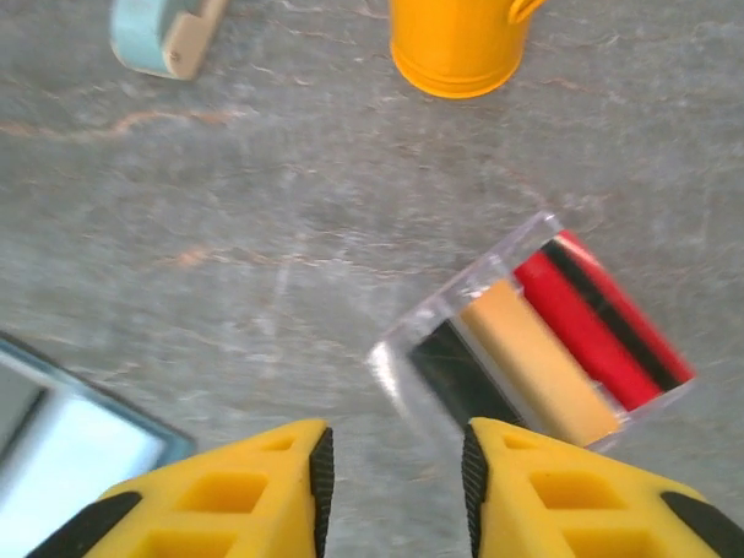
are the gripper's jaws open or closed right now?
the gripper is open, with a gap between its jaws.

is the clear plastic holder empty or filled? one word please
filled

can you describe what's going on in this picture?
a yellow gripper is over a grey, veined surface with a clear plastic holder containing black, tan and red-and-black pieces. a yellow container and a pale teal and wood-coloured object are partly visible at the top. a dark-edged object with grey and white areas is cut off at the lower left.

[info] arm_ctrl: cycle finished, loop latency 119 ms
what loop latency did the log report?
119 ms

What forward distance along the gripper's axis separates the fingertips from the tan card near (539, 362) in cm?
11.1 centimeters.

